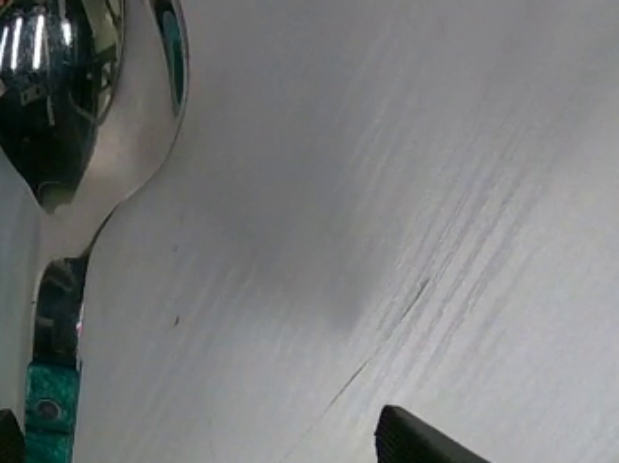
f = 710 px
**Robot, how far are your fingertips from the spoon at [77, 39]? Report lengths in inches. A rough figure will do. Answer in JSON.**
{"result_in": 3}

